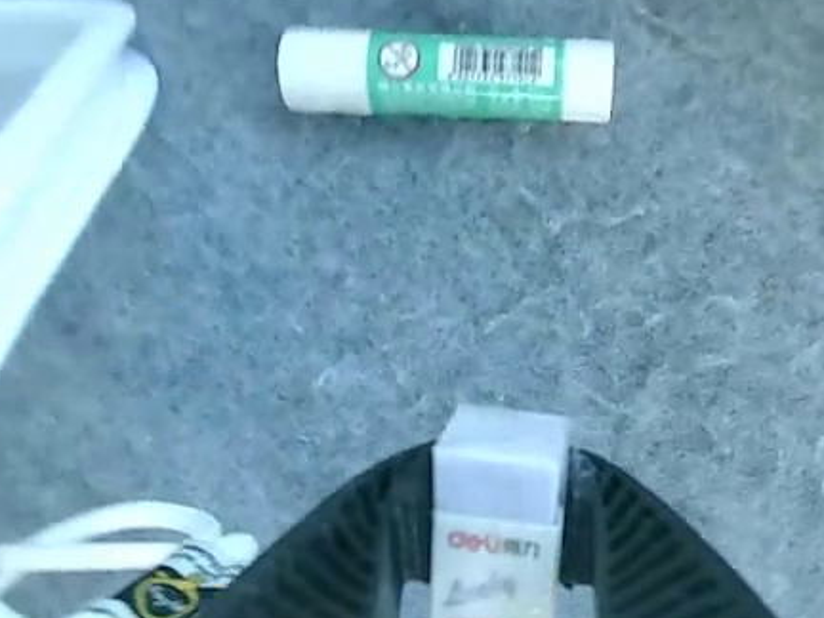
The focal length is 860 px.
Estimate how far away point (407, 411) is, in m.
0.236
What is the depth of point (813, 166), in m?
0.227
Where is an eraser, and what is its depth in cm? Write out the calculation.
Location: (496, 584)
Opposite edges: (432, 585), (556, 588)
Size in the image = sqrt((556 - 432)**2 + (588 - 585)**2) = 124 px
Physical size ~ 1.7 cm
Distance = focal length * physical size / size in the image = 860 * 1.7 / 124 = 11.8 cm
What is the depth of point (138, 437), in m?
0.240
